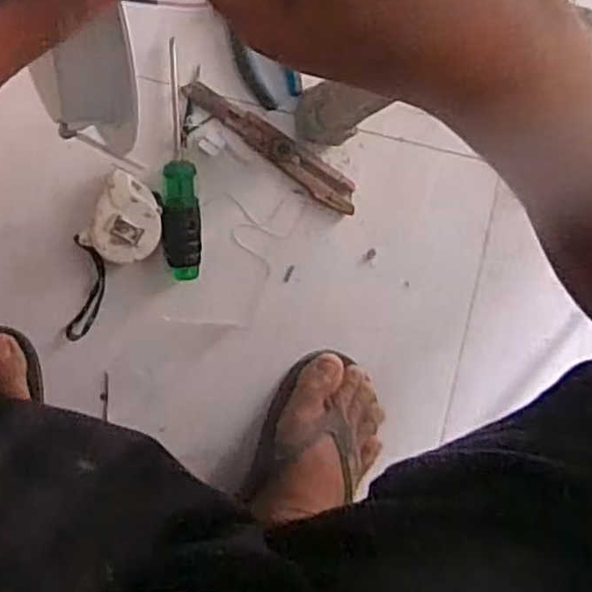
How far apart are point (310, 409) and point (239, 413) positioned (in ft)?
0.221

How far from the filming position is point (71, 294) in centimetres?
63.1

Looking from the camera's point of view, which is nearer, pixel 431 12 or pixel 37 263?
pixel 431 12

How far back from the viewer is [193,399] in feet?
2.208

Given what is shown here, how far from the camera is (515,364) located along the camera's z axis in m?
0.747

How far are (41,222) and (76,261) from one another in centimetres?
4.9

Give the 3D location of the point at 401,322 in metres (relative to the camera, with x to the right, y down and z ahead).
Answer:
(0.099, 0.021, 0.727)

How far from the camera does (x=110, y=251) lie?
602 millimetres

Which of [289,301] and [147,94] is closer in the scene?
[147,94]

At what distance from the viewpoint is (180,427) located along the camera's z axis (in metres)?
0.673

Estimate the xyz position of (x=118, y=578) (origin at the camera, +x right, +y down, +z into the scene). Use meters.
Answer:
(-0.096, 0.146, 0.394)

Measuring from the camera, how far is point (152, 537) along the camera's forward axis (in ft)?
1.366

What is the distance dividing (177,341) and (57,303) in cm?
11.6

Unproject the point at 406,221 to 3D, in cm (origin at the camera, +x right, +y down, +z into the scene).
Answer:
(10.4, -7.5, 69.8)

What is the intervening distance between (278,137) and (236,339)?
19.2cm

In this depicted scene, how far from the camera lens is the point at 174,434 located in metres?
0.673

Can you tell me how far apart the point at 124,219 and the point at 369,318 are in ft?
0.864

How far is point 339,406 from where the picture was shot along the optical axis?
0.683 meters

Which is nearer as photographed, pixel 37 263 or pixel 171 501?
pixel 171 501

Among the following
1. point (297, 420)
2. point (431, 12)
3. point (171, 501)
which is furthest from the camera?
point (297, 420)

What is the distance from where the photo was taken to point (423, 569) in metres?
0.411

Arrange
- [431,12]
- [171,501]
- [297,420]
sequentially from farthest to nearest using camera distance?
[297,420] > [171,501] > [431,12]

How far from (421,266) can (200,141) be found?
0.811 feet
